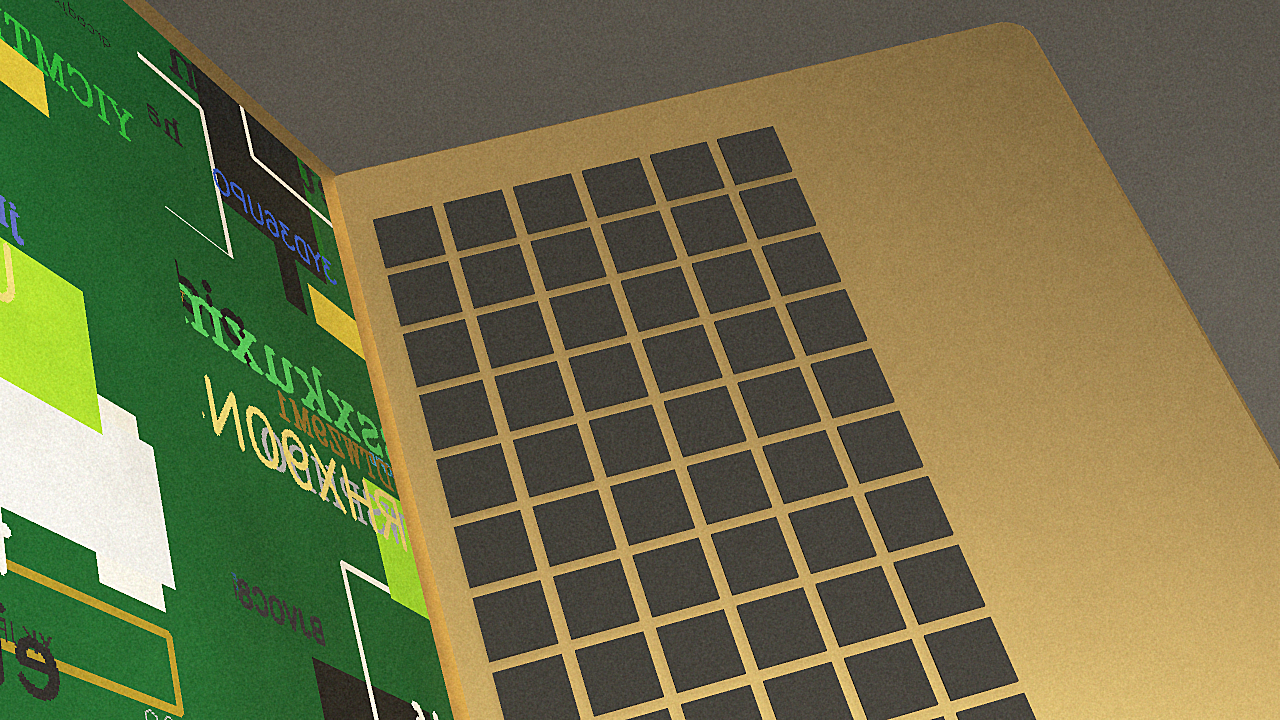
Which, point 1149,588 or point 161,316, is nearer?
point 161,316

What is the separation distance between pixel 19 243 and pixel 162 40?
0.114 m

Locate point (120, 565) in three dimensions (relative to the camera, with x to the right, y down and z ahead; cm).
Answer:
(-8.3, 3.3, 27.6)

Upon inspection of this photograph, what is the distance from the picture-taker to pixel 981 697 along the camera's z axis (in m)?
0.379

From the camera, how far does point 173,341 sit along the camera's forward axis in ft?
1.083

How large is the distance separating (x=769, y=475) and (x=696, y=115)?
11.4 centimetres

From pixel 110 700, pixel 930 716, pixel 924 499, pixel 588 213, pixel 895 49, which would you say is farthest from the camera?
pixel 895 49

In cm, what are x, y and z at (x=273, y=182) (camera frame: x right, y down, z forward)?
(-8.9, -4.3, 41.8)

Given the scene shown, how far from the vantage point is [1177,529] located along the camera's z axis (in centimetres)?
40.1

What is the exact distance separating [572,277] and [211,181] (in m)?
0.099

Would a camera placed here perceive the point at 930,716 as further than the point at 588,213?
No

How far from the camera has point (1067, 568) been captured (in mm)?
396

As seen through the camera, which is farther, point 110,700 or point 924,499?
point 924,499

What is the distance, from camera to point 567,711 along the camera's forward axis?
37.7cm

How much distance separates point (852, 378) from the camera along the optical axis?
16.69 inches

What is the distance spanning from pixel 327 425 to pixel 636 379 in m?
0.082

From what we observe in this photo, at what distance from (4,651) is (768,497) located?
20.5 cm

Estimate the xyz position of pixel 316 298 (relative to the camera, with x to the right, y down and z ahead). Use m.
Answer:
(-0.077, -0.015, 0.409)

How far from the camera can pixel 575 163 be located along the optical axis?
46.4 cm

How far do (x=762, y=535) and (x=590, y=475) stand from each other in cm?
4.3

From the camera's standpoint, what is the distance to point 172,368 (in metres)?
0.325

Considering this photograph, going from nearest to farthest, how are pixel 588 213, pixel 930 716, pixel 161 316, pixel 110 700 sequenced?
1. pixel 110 700
2. pixel 161 316
3. pixel 930 716
4. pixel 588 213

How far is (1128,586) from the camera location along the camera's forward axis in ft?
1.290
